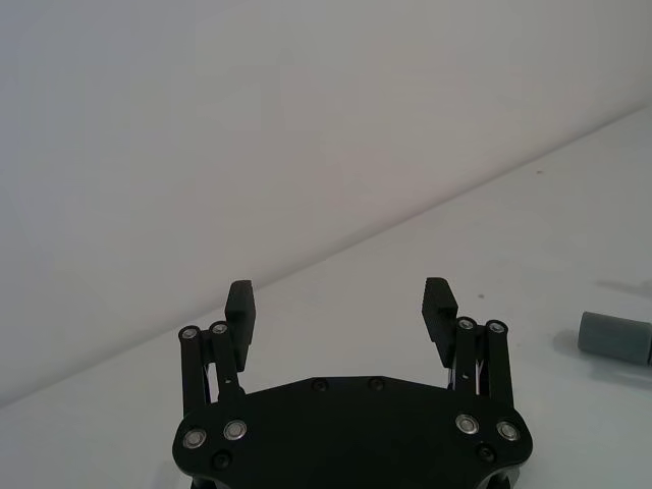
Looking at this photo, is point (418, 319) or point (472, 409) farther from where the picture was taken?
point (418, 319)
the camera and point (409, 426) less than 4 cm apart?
no
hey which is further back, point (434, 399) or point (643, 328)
point (643, 328)
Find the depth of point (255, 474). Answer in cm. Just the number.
8.7
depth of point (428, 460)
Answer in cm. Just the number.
9.0
